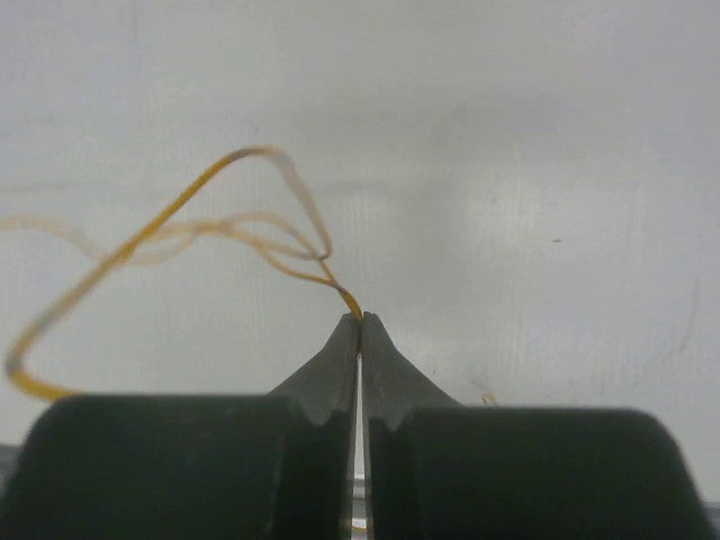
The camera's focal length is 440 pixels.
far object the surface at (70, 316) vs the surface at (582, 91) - the surface at (70, 316)
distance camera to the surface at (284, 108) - 0.305 m
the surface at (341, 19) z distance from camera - 0.293 m
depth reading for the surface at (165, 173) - 0.320 m
